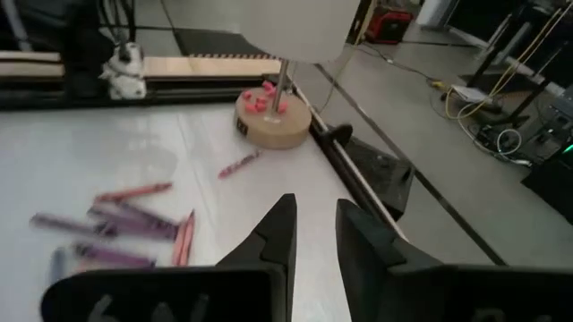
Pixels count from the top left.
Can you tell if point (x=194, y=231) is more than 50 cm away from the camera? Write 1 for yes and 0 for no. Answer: 0
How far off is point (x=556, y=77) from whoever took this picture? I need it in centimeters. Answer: 278.0 cm
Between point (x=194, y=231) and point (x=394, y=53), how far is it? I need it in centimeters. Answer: 393.5 cm
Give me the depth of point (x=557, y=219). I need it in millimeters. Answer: 1937 mm
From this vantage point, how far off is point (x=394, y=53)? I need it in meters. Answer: 3.699 m
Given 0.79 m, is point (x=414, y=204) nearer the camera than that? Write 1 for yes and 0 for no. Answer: 0
